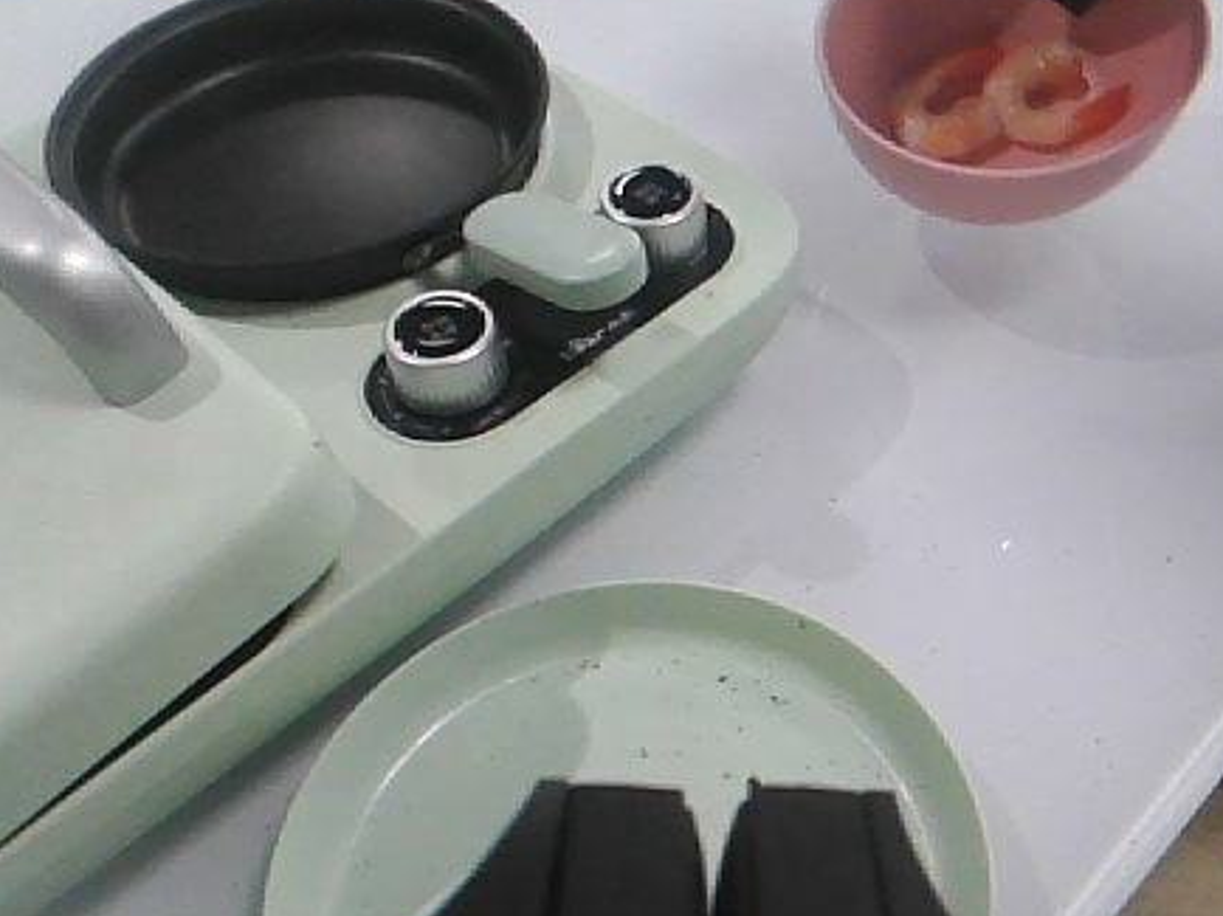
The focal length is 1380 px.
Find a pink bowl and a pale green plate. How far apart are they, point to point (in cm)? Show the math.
Pink bowl: at (900, 12), depth ≈ 50.2 cm
Pale green plate: at (688, 689), depth ≈ 40.6 cm
Gap in the image plane ≈ 24.8 cm
Depth gap = 50.2 − 40.6 = 9.6 cm
Distance = √(gap in the image plane² + depth gap²) = √(24.8² + 9.6²) = 26.6 cm
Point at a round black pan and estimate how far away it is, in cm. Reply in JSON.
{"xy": [294, 139], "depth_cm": 49.5}
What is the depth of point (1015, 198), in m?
0.460
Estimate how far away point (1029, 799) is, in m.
0.385
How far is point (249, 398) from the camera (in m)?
0.340
